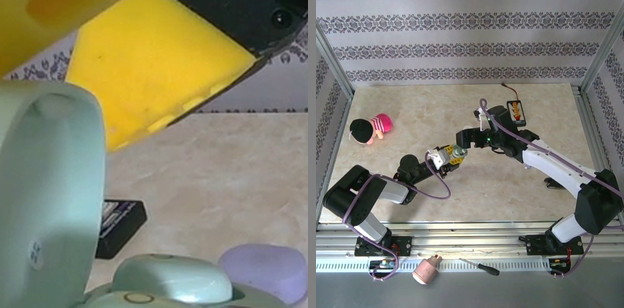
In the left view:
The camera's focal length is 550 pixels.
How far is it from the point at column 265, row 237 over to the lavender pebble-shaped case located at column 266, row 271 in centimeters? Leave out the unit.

8.4

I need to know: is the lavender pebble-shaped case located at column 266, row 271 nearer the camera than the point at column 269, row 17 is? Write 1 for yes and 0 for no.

0

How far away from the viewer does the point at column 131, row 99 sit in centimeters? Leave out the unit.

16.6

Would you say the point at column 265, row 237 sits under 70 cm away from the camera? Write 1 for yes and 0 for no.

1

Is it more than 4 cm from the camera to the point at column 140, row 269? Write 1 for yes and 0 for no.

1

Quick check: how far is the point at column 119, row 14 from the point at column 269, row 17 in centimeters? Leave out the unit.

4.6

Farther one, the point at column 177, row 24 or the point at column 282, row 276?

point at column 282, row 276

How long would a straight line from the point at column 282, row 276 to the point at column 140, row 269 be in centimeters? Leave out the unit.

26.5

